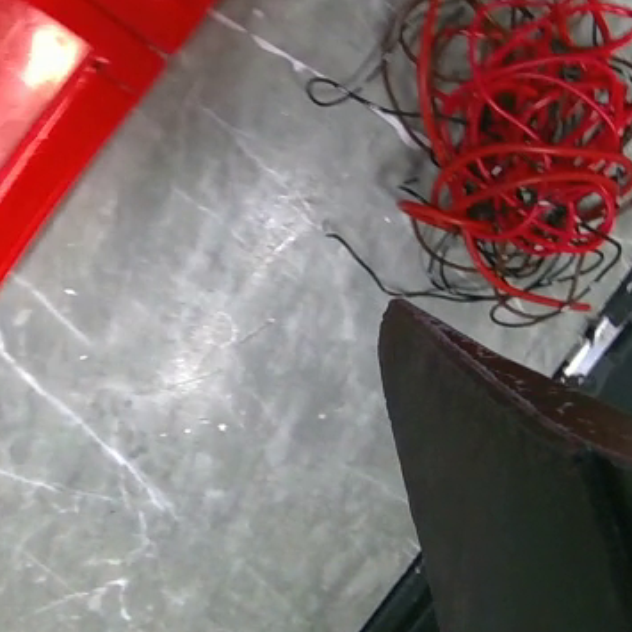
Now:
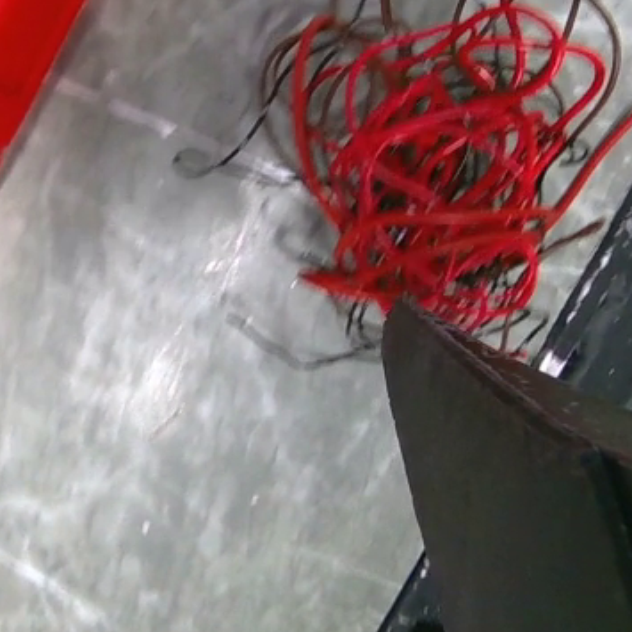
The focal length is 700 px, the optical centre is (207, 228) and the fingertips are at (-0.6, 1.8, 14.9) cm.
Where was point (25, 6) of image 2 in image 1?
out of view
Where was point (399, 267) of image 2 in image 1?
[494, 197]
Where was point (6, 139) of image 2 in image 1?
[173, 48]
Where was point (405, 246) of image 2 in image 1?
[502, 179]
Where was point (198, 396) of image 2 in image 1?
[287, 311]
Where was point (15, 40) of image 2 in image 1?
out of view
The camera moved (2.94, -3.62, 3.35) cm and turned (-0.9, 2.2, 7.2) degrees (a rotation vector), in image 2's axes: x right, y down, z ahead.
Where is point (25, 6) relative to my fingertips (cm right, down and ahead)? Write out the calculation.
Match in image 1: out of view, so can't triangulate
Depth by eye ≈ 17.9 cm
Right of the camera = (x - centre x) × depth / focal length = (25 - 207) × 17.9 / 700 = -4.7 cm
Down from the camera = (y - centre y) × depth / focal length = (6 - 228) × 17.9 / 700 = -5.7 cm
Offset = (right, down, depth) - fingertips = (-4.7, -5.7, 17.9) - (-0.6, 1.8, 14.9) = (-4.1, -7.5, 3.0) cm
Is that point where the fingertips would close? no
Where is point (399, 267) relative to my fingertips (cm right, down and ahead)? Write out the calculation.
Match in image 1: (494, 197)
Lens distortion: small
Corrected for the turn = (494, 197) rotated by (0.9, -2.2, -7.2) degrees = (457, 153)
Disparity in y = 153 - 267 = -114 px
Pixels from centre = 153 - 228 = -75 px
Depth = (focal length × move down - pixels from centre × move ahead) / disparity = (700 × (-3.62) - (-75) × 3.35) / (-114) = (-2534 - (-251.25)) / (-114) = -2282.75 / (-114) = 20.0 cm
Right of the camera = (x - centre x) × depth / focal length = (399 - 207) × 20.0 / 700 = 5.5 cm
Down from the camera = (y - centre y) × depth / focal length = (267 - 228) × 20.0 / 700 = 1.1 cm
Offset = (right, down, depth) - fingertips = (5.5, 1.1, 20.0) - (-0.6, 1.8, 14.9) = (6.1, -0.7, 5.1) cm
Is that point where the fingertips would close? no
